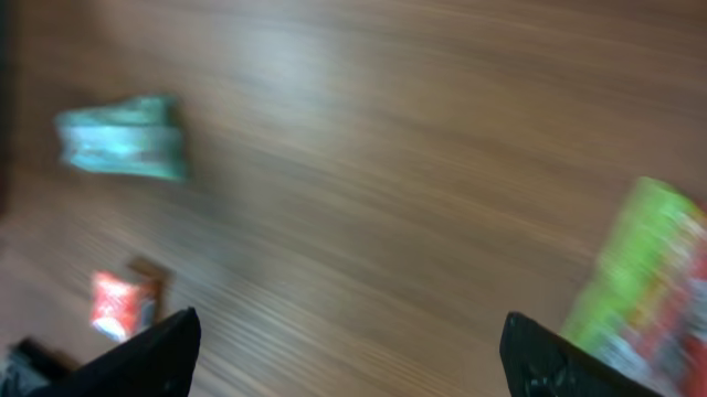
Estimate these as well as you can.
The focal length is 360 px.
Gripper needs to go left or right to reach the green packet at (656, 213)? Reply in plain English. Relative to the end effector, the green packet at (656, 213) falls on the right.
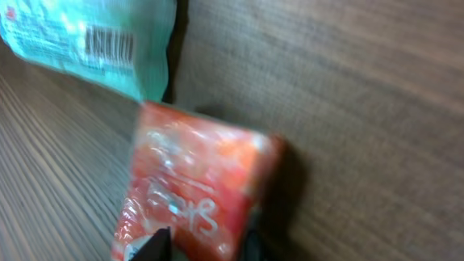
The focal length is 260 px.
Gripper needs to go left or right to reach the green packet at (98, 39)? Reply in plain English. Relative to the end effector, the green packet at (98, 39) falls on the left.
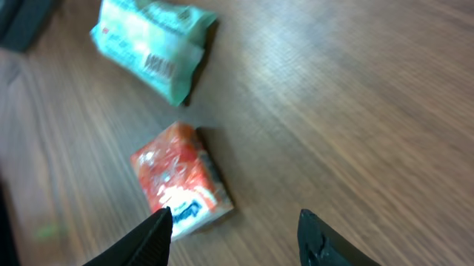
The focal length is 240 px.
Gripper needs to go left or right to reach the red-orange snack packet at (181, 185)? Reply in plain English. Relative to the end effector, the red-orange snack packet at (181, 185) falls on the left.
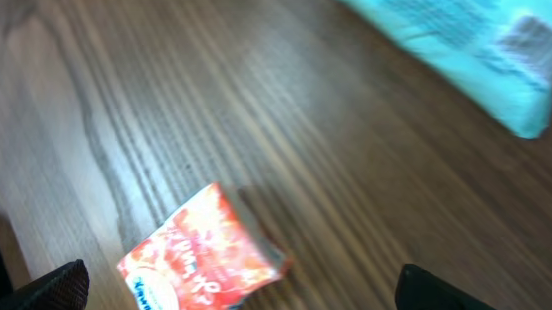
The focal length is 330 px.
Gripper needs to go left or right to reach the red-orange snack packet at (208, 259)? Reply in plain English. Relative to the end effector, the red-orange snack packet at (208, 259) falls on the left.
